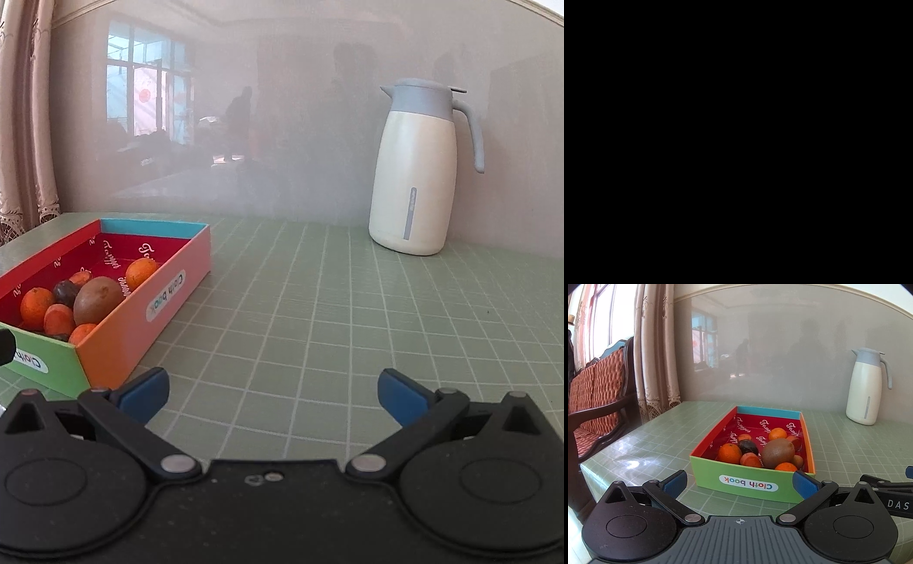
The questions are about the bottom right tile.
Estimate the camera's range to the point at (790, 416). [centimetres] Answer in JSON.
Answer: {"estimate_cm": 38.6}
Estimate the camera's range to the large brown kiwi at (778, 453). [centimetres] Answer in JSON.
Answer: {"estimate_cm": 24.2}
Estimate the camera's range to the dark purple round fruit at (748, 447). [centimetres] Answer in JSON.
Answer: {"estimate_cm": 27.7}
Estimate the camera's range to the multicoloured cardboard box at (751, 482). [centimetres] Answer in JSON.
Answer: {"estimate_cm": 19.9}
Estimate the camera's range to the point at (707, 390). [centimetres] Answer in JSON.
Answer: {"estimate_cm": 70.4}
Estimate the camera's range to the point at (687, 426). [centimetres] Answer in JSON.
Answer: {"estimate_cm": 44.1}
